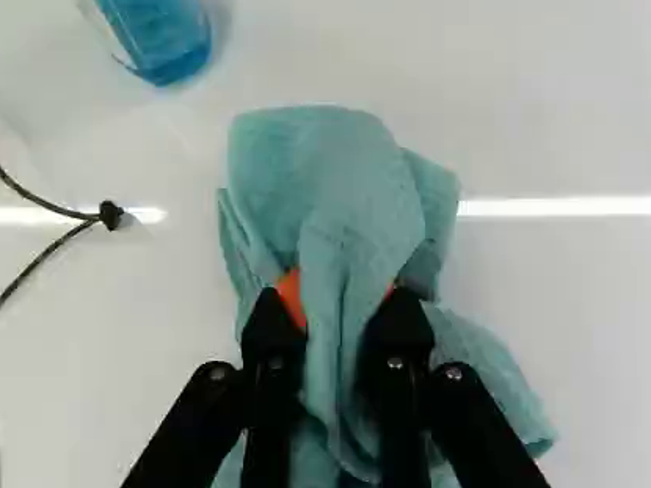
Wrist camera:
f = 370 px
the surface at [639, 416]-the surface at [416, 112] closer to camera:
The surface at [639, 416]
the surface at [548, 211] depth from viewpoint:
22.3 cm
the surface at [416, 112] to the surface at [548, 211] dist:
10.4 cm
the surface at [91, 201] distance to camera:
23.7 cm
lens-to-surface at [0, 264] distance:
22.7 cm
the surface at [499, 192] camera distance:
22.8 cm
the surface at [0, 280] camera depth:
22.4 cm
distance the surface at [0, 264] to the surface at [0, 280]:
1.0 cm
